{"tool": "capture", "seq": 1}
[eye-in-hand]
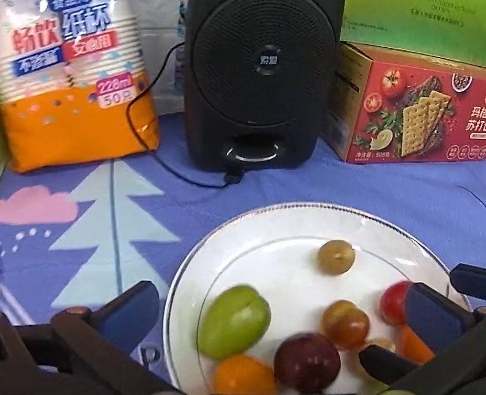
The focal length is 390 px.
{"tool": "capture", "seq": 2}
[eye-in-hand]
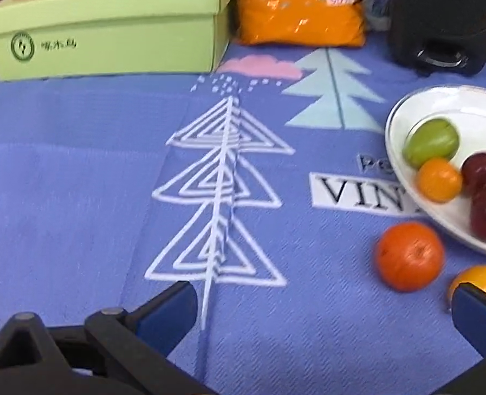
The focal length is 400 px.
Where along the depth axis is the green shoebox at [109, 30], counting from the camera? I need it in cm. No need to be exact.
36 centimeters
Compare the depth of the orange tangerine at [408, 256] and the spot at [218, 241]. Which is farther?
The spot at [218, 241]
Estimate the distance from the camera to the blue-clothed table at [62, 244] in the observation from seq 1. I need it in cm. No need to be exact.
27 centimeters
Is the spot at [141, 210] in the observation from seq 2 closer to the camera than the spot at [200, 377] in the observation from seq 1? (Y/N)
N
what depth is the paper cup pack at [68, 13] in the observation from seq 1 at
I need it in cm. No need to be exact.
26 centimeters
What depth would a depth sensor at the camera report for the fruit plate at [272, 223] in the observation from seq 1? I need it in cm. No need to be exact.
28 centimeters
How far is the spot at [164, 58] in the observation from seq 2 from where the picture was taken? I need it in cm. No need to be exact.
38 centimeters
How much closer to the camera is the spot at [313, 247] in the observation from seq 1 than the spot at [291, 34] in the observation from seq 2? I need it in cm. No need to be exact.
13 centimeters
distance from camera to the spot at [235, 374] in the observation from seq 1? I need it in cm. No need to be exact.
19 centimeters
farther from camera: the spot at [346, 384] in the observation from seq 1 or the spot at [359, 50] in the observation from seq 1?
The spot at [359, 50] in the observation from seq 1
